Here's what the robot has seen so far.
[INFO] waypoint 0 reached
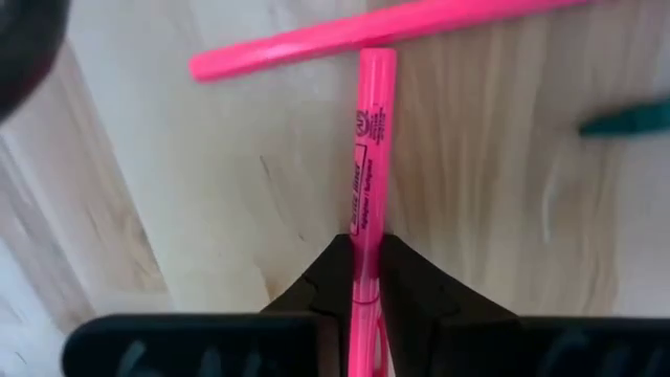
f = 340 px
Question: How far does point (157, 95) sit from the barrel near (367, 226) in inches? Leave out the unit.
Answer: 2.9

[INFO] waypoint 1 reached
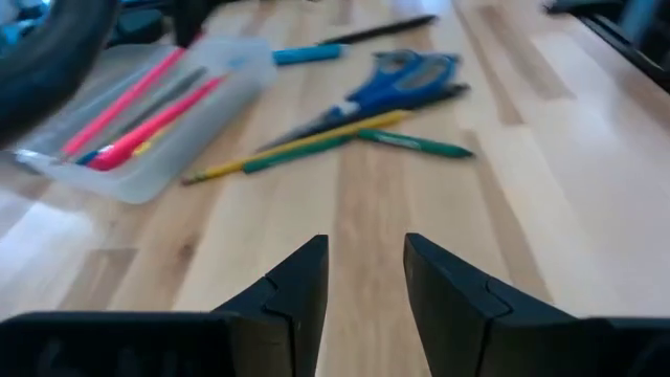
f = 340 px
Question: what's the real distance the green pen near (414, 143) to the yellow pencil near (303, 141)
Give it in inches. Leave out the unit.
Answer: 3.4

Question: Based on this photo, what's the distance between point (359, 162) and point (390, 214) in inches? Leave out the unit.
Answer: 2.2

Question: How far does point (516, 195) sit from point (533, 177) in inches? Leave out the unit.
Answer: 0.7

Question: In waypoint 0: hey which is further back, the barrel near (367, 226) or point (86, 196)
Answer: point (86, 196)

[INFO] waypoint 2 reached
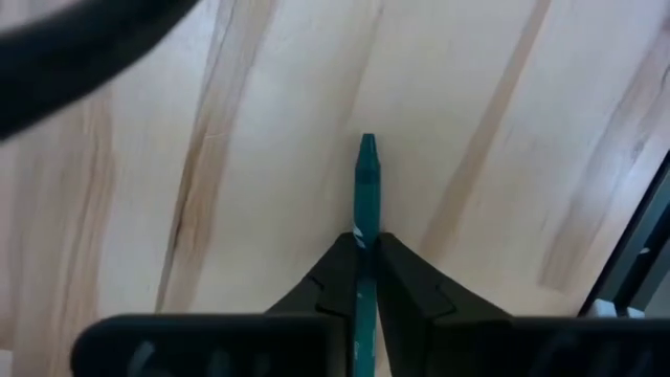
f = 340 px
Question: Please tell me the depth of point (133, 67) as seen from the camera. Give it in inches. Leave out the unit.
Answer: 3.7

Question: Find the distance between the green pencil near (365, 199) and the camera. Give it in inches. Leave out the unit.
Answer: 3.8

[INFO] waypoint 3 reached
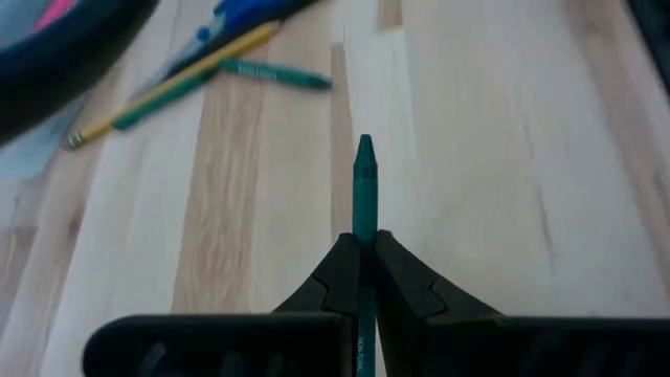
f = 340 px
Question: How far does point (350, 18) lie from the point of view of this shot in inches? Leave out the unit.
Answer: 8.1

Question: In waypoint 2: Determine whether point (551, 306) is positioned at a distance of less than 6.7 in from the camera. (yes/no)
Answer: yes

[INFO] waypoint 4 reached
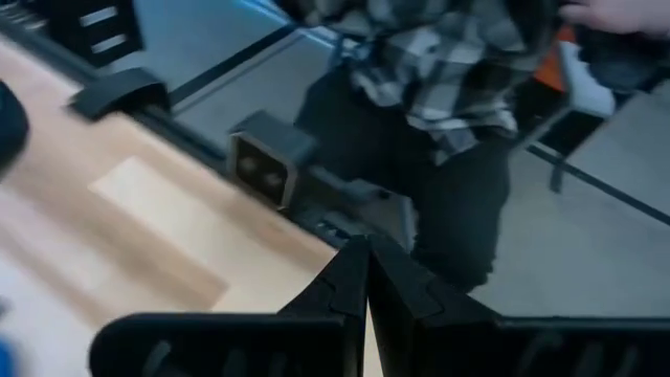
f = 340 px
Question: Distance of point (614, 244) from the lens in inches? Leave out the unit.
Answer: 56.5

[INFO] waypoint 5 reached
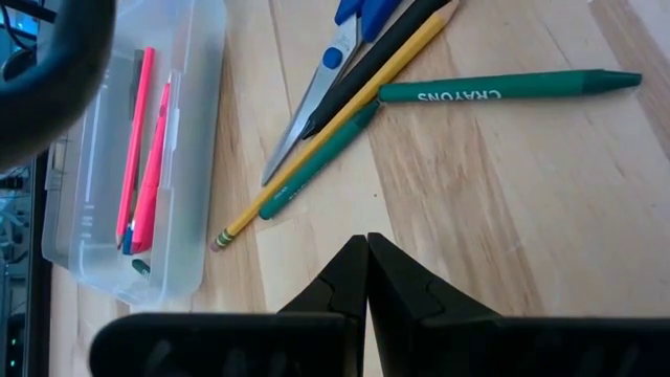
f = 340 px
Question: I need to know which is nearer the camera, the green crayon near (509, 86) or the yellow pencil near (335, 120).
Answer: green crayon

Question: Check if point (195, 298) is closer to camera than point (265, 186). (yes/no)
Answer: no

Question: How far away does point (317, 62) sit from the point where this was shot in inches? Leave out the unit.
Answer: 7.2

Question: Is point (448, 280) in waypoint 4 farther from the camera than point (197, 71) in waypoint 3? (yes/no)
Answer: yes

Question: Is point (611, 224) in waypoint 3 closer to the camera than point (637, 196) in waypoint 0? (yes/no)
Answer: no

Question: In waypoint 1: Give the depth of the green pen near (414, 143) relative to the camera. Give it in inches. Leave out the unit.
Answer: 9.5

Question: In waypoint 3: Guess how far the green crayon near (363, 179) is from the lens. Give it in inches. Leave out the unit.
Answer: 3.8

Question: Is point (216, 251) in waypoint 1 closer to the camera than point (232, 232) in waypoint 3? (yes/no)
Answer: no

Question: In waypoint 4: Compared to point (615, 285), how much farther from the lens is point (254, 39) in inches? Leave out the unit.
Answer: 13.4

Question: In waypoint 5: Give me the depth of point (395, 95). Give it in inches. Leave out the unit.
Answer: 5.7

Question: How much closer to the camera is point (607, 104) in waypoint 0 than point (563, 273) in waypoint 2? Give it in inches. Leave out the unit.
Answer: 1.2

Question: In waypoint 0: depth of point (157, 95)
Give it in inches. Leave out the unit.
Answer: 3.9

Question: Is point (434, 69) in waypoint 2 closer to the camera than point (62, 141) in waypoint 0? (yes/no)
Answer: yes

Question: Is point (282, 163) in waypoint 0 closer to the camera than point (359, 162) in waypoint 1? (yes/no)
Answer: yes

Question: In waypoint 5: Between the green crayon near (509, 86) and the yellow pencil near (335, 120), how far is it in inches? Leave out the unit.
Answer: 3.0

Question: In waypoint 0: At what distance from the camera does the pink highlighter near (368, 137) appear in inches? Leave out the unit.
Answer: 3.4

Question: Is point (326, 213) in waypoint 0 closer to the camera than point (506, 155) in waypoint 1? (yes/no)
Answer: yes

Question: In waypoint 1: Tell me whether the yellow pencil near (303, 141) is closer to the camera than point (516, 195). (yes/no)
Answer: no

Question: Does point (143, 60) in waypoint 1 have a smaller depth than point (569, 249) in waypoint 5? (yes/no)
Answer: no

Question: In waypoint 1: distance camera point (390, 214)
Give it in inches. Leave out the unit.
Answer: 8.1

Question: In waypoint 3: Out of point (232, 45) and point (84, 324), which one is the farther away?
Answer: point (232, 45)

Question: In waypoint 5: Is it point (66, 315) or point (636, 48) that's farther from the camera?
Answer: point (66, 315)

